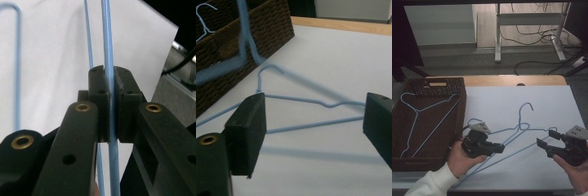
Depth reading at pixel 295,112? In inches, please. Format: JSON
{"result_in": 12.2}
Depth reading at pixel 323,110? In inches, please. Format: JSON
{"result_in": 11.8}
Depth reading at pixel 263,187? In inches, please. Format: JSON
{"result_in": 9.2}
